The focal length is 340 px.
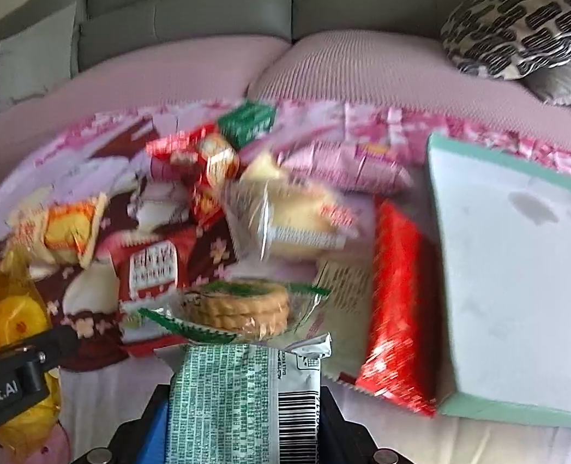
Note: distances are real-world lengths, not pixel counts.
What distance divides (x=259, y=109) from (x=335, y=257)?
0.697 feet

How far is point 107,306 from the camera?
0.667 feet

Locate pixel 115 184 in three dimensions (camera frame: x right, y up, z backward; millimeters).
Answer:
(-162, 53, -298)

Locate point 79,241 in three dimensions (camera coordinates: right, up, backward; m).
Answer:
(-0.158, -0.001, -0.225)

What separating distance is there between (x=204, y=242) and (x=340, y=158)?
11.9 cm

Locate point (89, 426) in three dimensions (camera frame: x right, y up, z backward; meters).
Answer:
(-0.109, -0.105, -0.140)

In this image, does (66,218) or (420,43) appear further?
(420,43)

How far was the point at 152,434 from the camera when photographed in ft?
0.240

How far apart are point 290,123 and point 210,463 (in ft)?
1.133

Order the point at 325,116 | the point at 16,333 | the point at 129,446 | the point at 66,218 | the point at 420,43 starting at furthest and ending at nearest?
the point at 420,43
the point at 325,116
the point at 66,218
the point at 16,333
the point at 129,446

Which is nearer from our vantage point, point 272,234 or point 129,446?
point 129,446

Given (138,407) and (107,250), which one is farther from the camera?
(107,250)

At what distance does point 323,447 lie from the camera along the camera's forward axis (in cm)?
8.3

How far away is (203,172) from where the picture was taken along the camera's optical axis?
24.1 cm

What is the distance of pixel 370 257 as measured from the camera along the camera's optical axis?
19.2 centimetres

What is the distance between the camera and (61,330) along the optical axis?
5.29 inches

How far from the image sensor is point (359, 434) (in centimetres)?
7.9

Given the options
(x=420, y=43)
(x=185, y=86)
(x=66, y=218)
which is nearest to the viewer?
(x=66, y=218)

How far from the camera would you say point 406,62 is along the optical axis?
50.8 cm

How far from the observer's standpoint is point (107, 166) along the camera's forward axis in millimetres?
322

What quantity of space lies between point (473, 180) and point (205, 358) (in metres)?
0.283

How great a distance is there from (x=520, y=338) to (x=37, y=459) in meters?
0.304

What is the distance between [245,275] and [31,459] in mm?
184
